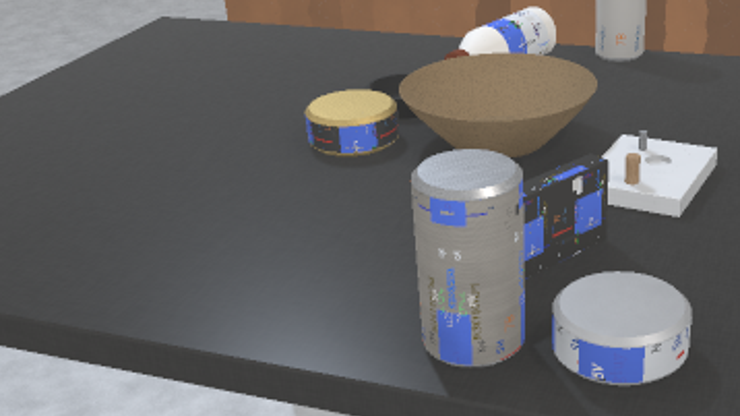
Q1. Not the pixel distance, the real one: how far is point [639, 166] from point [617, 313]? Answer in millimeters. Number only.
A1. 229

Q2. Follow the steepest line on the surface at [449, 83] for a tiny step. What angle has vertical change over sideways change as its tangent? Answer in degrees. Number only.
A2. 50

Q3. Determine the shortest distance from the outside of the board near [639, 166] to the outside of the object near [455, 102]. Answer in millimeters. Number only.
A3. 42

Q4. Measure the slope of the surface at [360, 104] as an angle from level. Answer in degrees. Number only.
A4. 0

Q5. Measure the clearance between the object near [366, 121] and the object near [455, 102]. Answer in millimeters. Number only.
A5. 17

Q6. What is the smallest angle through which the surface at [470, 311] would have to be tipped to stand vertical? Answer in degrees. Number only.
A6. 0

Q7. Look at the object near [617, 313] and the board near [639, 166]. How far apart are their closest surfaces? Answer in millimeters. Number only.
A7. 151

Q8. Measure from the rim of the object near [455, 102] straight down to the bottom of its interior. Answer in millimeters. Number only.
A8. 48

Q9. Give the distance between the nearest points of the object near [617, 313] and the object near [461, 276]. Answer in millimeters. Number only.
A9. 18

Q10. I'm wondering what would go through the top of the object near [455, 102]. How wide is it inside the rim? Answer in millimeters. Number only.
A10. 176

